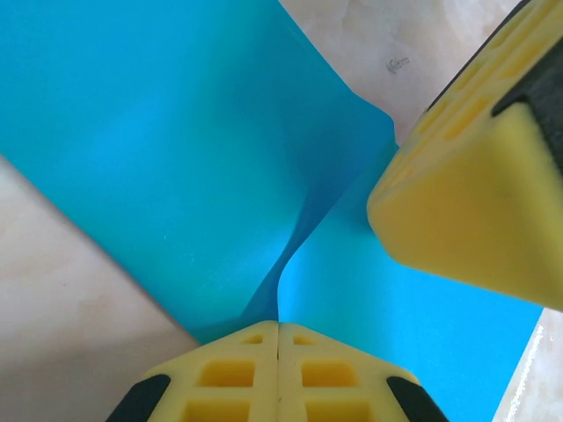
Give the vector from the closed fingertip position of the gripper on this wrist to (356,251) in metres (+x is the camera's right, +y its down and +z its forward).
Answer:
(0.026, -0.022, 0.020)

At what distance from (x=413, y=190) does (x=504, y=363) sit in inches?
4.62

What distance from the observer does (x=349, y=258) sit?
0.112m

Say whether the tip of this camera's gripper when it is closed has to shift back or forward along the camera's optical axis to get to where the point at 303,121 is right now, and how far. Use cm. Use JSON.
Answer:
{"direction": "forward", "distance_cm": 1.9}

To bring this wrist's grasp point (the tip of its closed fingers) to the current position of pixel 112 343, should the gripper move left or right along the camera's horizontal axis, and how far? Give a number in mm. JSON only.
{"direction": "left", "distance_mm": 39}

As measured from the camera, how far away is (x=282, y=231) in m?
0.103

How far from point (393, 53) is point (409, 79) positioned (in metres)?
0.012

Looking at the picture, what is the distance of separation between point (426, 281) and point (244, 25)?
10.8cm

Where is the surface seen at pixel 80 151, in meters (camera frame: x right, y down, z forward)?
(-0.047, -0.015, 0.082)

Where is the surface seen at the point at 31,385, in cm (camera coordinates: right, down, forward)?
(-5.1, 3.6, 7.1)

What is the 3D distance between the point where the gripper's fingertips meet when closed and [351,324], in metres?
0.026

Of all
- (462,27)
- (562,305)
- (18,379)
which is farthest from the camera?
(462,27)

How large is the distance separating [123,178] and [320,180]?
5.8cm

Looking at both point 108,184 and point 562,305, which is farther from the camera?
point 108,184

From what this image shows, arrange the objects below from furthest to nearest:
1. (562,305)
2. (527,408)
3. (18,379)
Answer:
(527,408), (18,379), (562,305)

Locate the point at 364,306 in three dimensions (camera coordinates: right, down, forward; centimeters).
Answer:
(2.8, 3.0, 11.1)

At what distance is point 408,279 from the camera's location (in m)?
0.122

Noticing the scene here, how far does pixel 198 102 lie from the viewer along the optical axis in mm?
98

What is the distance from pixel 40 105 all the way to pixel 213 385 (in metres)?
0.075

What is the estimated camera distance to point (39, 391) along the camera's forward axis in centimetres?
7.2

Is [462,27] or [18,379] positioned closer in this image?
[18,379]

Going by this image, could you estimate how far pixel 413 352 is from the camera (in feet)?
0.385

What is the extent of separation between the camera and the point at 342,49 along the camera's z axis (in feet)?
0.419

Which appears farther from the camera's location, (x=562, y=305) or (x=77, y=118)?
(x=77, y=118)

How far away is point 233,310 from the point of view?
0.092 meters

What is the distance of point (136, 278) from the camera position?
0.083 m

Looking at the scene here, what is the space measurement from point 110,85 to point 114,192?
0.091ft
